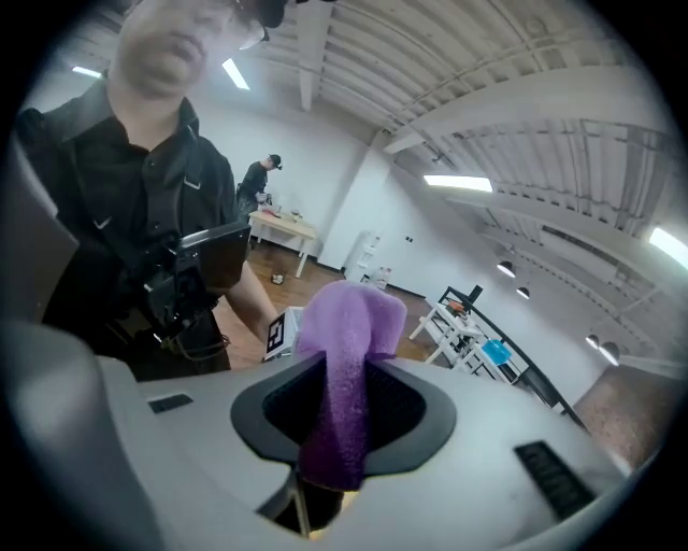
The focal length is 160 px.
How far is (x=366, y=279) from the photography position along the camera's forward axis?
11.670ft

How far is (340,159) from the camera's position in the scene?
2624 mm

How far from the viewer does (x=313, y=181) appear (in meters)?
2.747

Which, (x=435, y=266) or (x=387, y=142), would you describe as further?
(x=435, y=266)

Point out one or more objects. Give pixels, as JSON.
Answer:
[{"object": "ceiling", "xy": [485, 97]}]

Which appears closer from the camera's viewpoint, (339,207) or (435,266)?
(339,207)

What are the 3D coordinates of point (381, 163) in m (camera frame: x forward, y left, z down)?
(2.617, -0.658, -1.996)

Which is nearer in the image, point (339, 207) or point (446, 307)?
point (446, 307)

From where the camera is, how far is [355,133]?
2413 mm

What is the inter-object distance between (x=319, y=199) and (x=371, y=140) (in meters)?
1.497

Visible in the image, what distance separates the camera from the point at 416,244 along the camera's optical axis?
12.222 ft

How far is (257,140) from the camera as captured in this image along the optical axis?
7.297ft

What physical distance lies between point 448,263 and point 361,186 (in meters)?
3.226

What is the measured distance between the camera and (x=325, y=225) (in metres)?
3.173

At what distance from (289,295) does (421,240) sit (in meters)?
3.241

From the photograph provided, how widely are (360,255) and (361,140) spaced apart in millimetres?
2207

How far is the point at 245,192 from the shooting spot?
185.5cm

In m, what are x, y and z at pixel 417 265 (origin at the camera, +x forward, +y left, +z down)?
(3.991, -1.878, -0.160)
